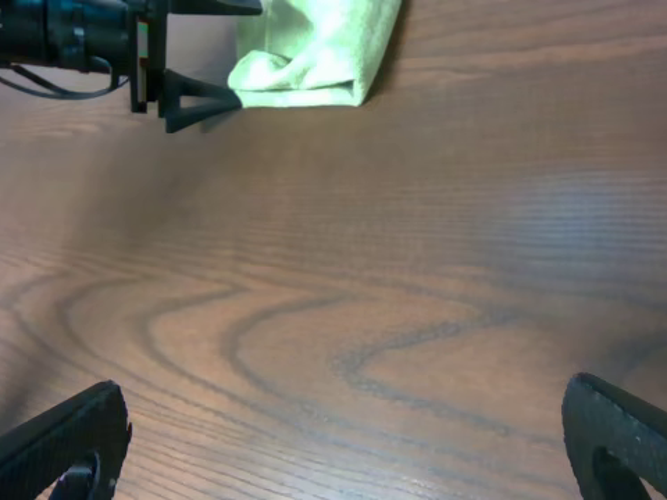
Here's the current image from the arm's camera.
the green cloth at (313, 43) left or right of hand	Left
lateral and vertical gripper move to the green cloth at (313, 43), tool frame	2 centimeters to the left and 7 centimeters up
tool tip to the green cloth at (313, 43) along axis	34 centimeters
